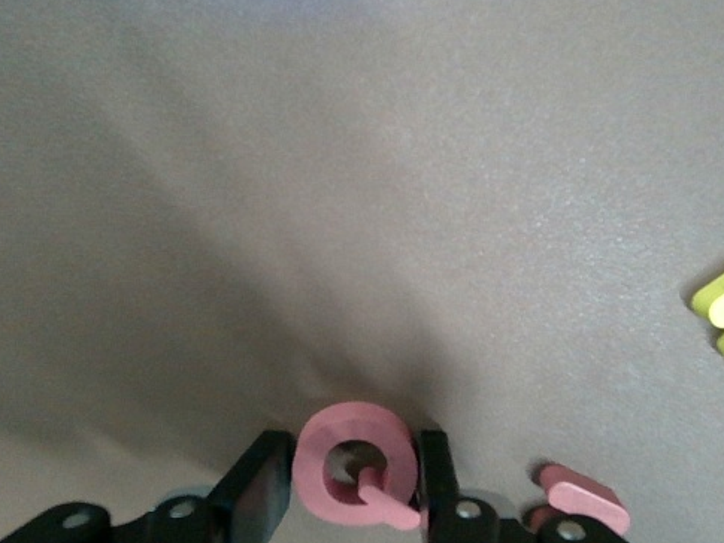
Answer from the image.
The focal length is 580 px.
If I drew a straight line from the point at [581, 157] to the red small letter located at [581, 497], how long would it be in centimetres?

8.8 centimetres

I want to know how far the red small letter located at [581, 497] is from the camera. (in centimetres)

15.0 centimetres

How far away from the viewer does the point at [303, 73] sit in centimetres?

13.1 centimetres

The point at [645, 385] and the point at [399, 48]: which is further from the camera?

the point at [645, 385]

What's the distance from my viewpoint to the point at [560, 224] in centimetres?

13.9 centimetres

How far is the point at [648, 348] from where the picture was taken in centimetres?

14.7 centimetres

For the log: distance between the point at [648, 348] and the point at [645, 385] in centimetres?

1.1 centimetres

